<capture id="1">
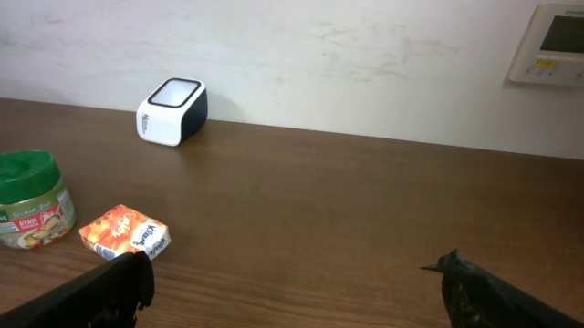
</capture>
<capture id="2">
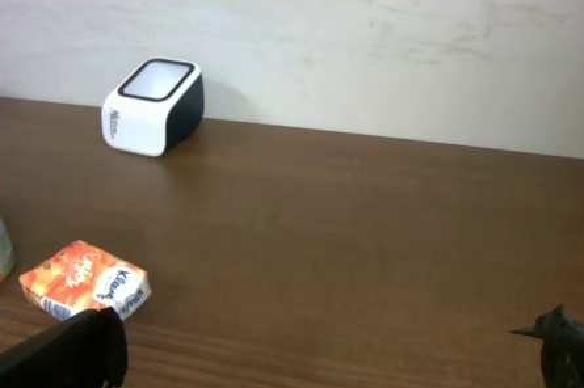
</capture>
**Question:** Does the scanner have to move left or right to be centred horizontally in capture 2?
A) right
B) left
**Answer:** A

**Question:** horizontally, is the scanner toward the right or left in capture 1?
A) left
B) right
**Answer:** A

